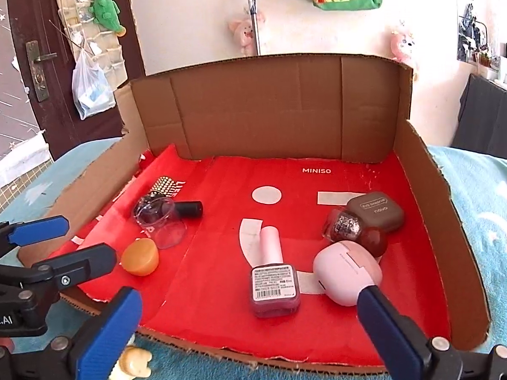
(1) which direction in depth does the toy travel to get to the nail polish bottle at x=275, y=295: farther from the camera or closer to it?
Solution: Closer
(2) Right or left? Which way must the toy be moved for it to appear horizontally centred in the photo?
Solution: Right
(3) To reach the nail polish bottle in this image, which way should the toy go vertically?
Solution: Down
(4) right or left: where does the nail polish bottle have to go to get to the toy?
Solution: Left
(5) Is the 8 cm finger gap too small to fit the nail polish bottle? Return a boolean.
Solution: False
